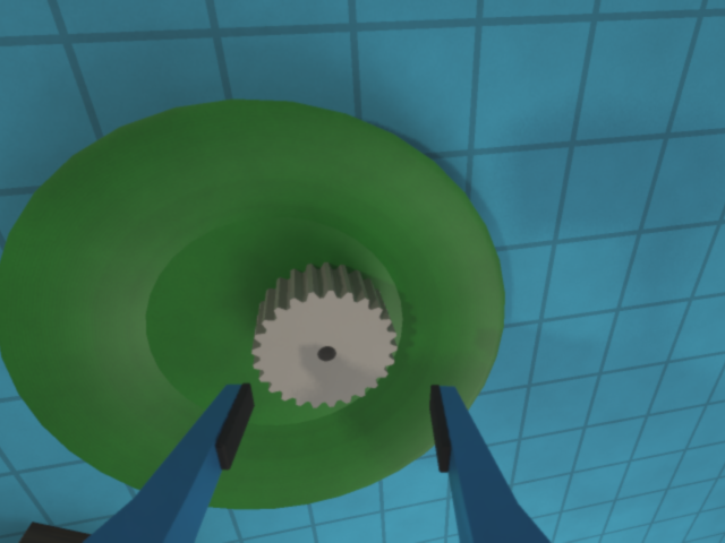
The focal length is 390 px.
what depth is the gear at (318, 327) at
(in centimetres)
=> 13.4 centimetres
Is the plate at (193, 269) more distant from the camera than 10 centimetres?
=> yes
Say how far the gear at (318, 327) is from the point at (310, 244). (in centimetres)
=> 3.1 centimetres
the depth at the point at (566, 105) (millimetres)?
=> 139 millimetres
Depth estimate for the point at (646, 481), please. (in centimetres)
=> 25.9 centimetres
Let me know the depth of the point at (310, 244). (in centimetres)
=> 14.4 centimetres
